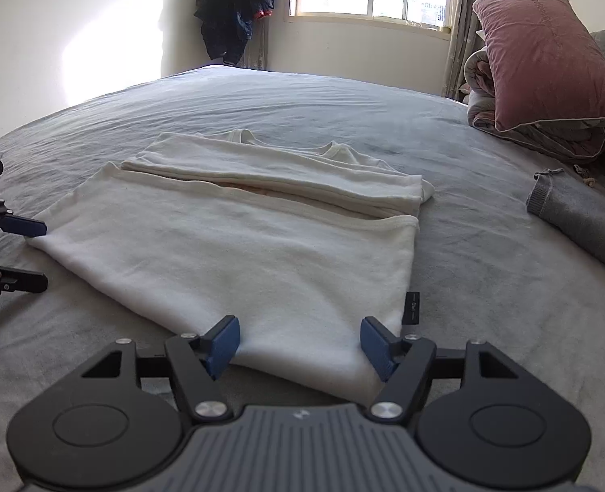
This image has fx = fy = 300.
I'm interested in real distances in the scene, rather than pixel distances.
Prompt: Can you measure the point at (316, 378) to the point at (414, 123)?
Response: Estimated: 0.634 m.

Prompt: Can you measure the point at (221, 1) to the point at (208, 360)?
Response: Estimated: 2.687 m.

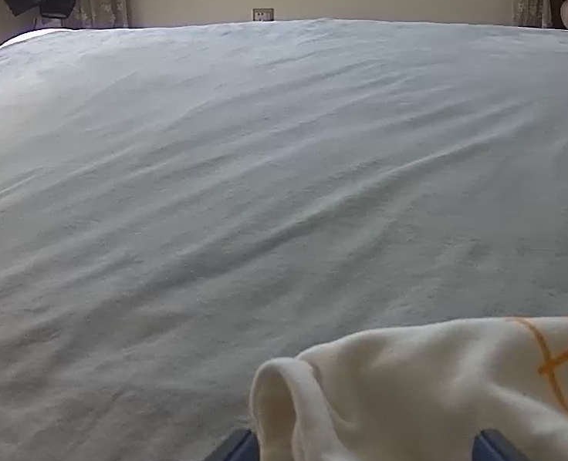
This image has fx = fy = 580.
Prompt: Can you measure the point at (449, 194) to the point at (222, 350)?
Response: Estimated: 0.241 m.

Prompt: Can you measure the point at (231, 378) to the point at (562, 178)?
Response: Estimated: 0.359 m.

